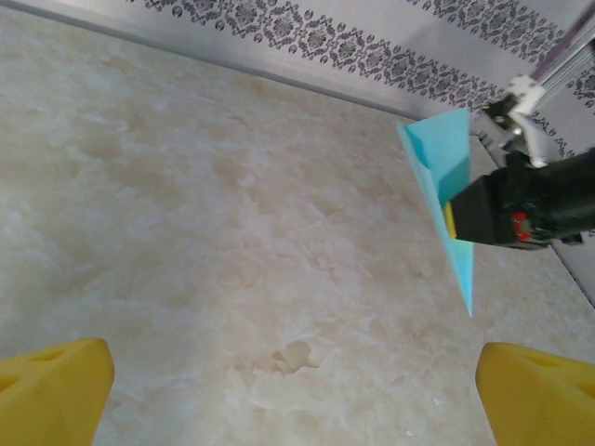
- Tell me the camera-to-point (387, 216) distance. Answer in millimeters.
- approximately 506 mm
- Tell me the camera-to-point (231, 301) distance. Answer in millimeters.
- approximately 331 mm
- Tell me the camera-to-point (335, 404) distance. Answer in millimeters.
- approximately 318 mm
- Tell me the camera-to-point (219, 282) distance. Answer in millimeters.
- approximately 337 mm
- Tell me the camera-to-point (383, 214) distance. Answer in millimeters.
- approximately 505 mm
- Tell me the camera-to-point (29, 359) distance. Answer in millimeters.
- approximately 80 mm
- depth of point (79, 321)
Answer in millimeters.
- approximately 268 mm
